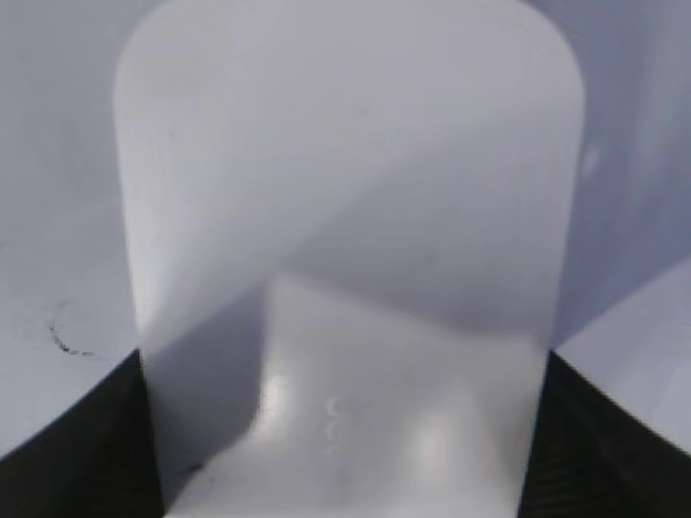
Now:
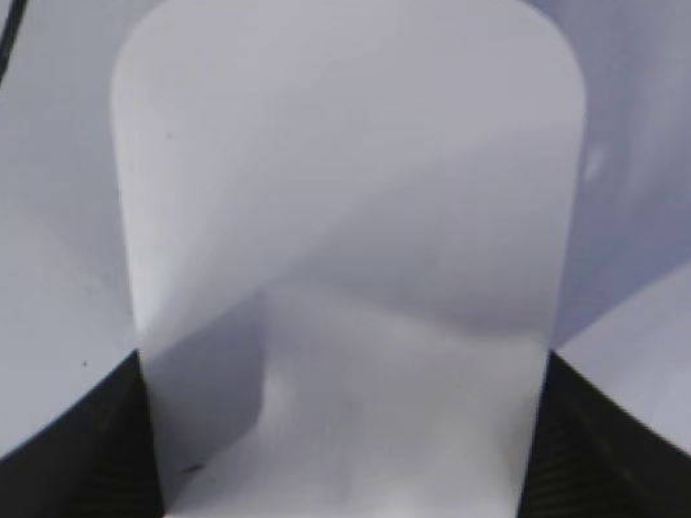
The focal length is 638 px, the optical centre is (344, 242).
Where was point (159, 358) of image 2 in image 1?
moved
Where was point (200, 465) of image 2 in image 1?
moved
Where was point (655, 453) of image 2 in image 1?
on the gripper
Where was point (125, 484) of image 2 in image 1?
on the gripper
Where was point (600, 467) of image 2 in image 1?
on the gripper
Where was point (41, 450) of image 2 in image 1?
on the gripper
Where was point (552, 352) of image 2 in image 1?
on the gripper
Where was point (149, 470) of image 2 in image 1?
on the gripper
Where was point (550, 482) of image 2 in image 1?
on the gripper
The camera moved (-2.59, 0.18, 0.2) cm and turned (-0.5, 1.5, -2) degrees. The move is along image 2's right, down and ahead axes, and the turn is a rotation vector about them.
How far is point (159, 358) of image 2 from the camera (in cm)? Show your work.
In image 1: it moved, so can't triangulate
Estimated depth ~ 10.1 cm
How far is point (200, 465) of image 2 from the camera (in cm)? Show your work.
In image 1: it moved, so can't triangulate
Estimated depth ~ 11.0 cm
